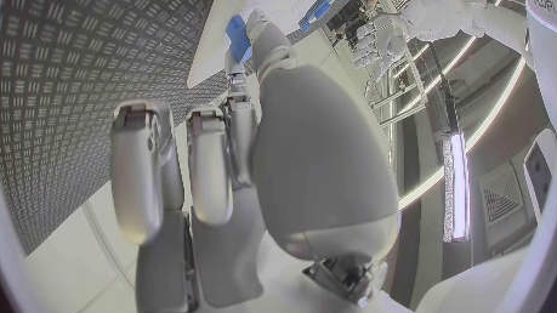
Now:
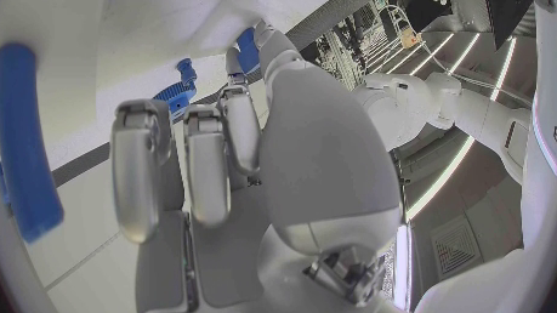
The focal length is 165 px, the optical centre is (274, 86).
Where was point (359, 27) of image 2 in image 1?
out of view
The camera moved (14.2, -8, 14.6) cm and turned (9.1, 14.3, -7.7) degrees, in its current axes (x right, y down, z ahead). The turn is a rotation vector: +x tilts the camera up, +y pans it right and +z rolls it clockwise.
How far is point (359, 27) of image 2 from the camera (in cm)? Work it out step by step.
In image 1: out of view, so can't triangulate
Estimated depth ≈ 65.8 cm
